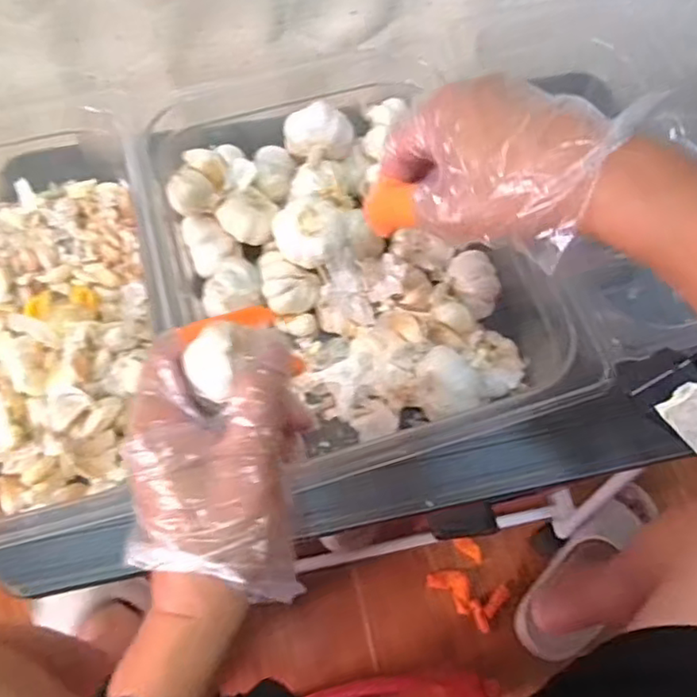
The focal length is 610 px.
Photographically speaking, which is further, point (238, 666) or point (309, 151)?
point (238, 666)

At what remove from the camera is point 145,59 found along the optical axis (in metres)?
0.640

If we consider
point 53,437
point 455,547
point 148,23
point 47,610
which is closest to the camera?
point 53,437

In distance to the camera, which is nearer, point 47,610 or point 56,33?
point 56,33

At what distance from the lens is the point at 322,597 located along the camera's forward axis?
883 mm

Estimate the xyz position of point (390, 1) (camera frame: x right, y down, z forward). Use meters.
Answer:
(0.044, -0.366, 0.645)

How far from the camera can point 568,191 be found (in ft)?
0.836

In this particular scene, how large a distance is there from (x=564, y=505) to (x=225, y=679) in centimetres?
51.2

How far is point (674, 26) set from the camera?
2.315 feet

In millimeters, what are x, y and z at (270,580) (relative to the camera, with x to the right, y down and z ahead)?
(-35, 105, 277)

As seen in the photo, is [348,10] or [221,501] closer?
[221,501]

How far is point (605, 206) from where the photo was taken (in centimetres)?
25.7

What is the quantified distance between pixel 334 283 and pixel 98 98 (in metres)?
0.386

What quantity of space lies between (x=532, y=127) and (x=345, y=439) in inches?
10.31

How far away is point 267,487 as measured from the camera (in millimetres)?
282

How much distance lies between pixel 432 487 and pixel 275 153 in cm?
29.6

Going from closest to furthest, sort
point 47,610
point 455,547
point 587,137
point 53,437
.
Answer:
point 587,137 → point 53,437 → point 47,610 → point 455,547

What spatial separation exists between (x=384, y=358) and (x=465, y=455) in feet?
0.303

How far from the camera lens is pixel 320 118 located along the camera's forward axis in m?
0.490

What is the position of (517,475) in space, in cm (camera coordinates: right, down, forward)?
(12.8, 9.6, 46.2)

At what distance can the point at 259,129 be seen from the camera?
520mm

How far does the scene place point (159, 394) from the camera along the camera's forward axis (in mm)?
293

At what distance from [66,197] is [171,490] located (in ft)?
1.100
